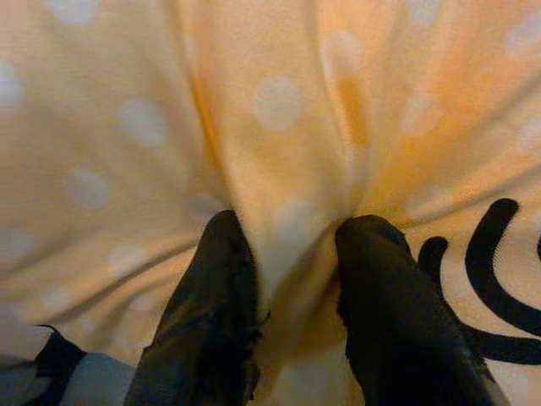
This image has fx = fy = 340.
depth from camera for pixel (240, 155)
Roughly is fine. Tell me briefly.
Looks like 7 cm.

How far back from the lens is pixel (139, 46)? Roughly is fine. Tell me briefly.
Its depth is about 7 cm.

Could you estimate how far pixel (478, 155) is from the camera? Roughly is fine. Tell me briefly.
The depth is 9 cm.

please estimate depth for pixel (68, 112)
Roughly is fine. Tell me briefly.
About 7 cm.

is pixel (467, 62) further away than 4 cm from cam
Answer yes or no.
Yes

I'm wondering how far pixel (240, 155) is from pixel (478, 155). Roughly is fine. Tell me briefly.
Around 6 cm.

